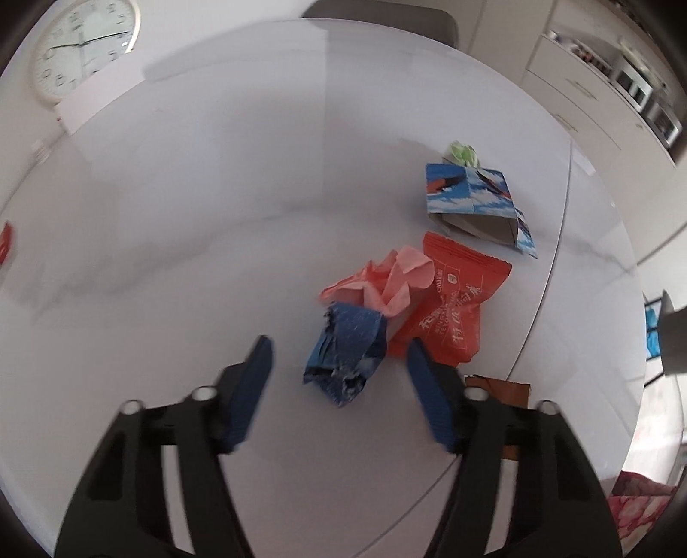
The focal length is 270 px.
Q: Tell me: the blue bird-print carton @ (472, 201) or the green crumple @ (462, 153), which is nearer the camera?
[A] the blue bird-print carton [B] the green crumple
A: A
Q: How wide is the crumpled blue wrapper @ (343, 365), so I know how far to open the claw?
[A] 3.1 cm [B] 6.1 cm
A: A
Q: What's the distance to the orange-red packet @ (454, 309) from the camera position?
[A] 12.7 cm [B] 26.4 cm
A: A
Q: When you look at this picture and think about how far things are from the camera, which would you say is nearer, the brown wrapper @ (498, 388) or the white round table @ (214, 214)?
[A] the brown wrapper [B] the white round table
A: A
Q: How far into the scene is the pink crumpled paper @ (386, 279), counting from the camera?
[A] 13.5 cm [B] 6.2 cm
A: A
